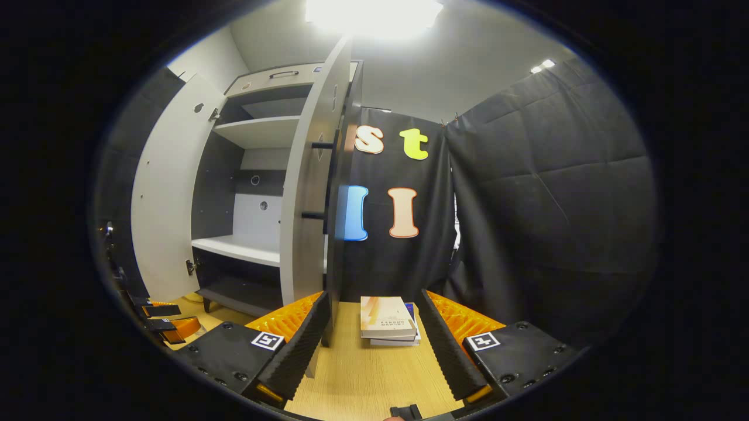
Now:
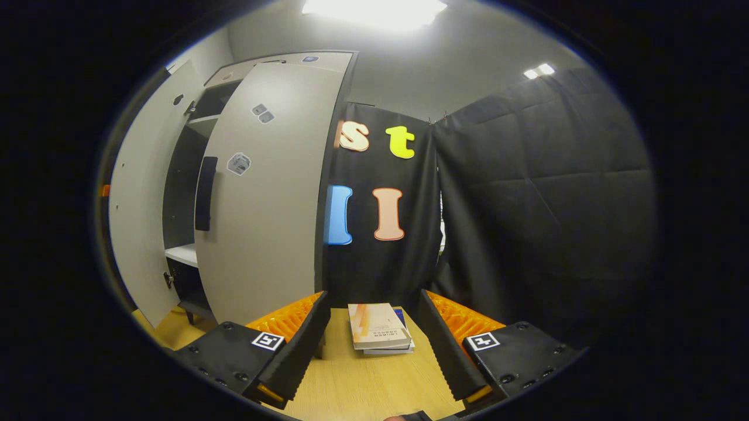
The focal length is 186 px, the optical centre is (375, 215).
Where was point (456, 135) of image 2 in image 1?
[466, 135]
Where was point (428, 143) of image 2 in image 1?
[441, 144]
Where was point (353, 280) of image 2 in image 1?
[368, 276]
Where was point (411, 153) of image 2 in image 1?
[424, 154]
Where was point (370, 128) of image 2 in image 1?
[384, 132]
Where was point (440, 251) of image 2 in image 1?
[454, 249]
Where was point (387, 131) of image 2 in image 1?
[401, 133]
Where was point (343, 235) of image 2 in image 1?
[359, 232]
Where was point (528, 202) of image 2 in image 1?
[536, 196]
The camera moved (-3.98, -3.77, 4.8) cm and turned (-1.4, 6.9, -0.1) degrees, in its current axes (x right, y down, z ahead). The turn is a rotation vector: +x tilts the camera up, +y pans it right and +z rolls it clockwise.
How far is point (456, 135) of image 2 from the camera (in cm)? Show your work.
Same point in image 1: (466, 135)
Lens distortion: too large to triangulate
Depth by eye ≈ 95.7 cm
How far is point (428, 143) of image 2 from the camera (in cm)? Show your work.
Same point in image 1: (441, 144)
Lens distortion: too large to triangulate
Depth by eye ≈ 116.7 cm
